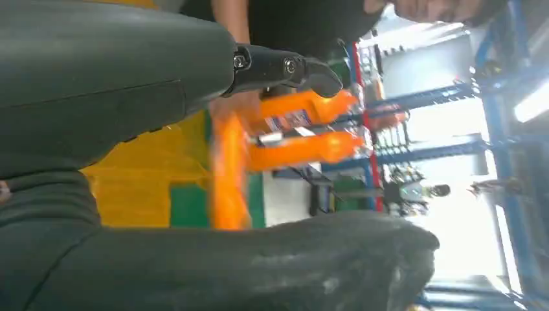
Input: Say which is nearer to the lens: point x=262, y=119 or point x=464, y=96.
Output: point x=262, y=119
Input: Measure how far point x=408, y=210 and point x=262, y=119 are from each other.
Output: 3.84 m
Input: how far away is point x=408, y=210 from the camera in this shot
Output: 3.90 m
